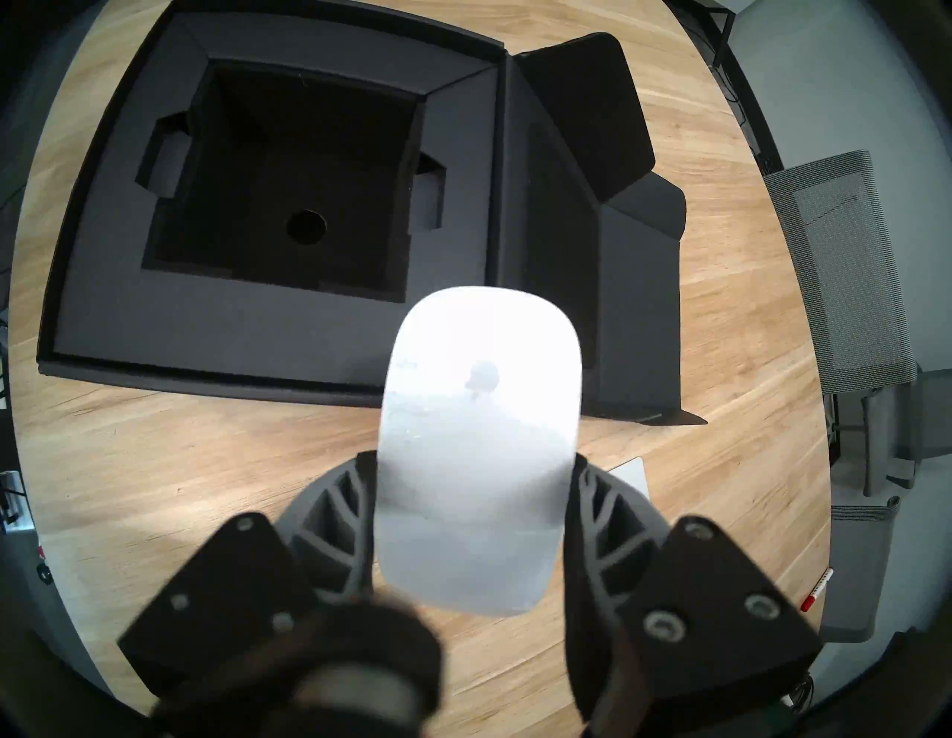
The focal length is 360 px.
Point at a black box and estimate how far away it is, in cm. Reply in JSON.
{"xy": [295, 170], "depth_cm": 22.9}
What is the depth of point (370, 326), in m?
0.169
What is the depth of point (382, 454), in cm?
10.3
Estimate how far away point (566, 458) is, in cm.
9.8
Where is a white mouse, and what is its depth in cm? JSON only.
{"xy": [484, 375], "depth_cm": 10.1}
